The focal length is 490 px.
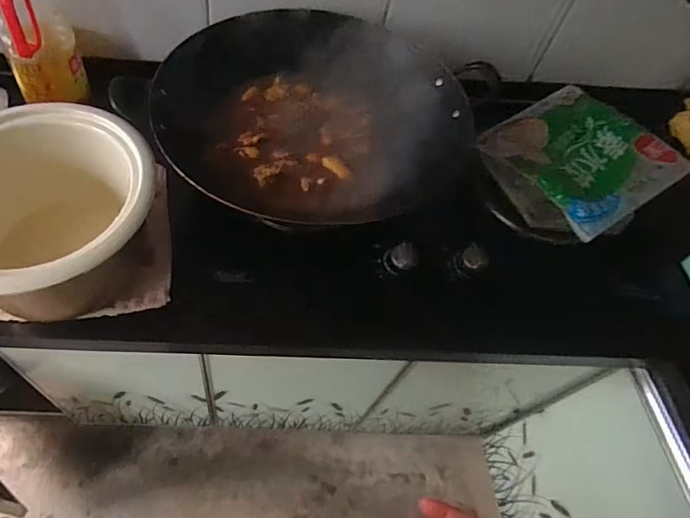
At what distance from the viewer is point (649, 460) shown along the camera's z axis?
0.848m

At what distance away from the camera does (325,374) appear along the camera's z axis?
1122mm

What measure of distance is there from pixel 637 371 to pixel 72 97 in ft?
3.341

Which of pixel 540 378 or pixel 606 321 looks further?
pixel 540 378

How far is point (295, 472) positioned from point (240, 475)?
146 mm

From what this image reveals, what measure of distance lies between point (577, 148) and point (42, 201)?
85.2 centimetres

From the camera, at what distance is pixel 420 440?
1.422m

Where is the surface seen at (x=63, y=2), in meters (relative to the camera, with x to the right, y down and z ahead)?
(-0.456, -0.414, 0.696)

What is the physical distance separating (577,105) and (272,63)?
0.526m

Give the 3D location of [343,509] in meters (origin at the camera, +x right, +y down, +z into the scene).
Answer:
(-0.018, 0.639, 1.314)

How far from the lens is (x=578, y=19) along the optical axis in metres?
0.868

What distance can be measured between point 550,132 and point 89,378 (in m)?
1.232

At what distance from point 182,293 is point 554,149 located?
659 millimetres

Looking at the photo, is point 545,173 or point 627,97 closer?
point 545,173

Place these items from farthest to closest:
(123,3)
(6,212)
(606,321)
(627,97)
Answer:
(627,97) > (606,321) > (123,3) > (6,212)

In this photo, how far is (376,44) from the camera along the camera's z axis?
760mm

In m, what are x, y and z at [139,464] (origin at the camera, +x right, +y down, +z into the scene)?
(-0.545, 0.533, 1.238)

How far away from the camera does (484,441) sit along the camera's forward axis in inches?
52.27

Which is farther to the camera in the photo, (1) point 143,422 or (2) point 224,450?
(2) point 224,450

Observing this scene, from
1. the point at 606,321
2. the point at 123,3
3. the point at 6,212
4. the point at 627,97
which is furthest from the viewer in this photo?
the point at 627,97

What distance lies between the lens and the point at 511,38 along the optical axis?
0.908m

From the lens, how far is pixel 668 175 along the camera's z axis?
2.714ft

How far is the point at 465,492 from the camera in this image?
1.362m
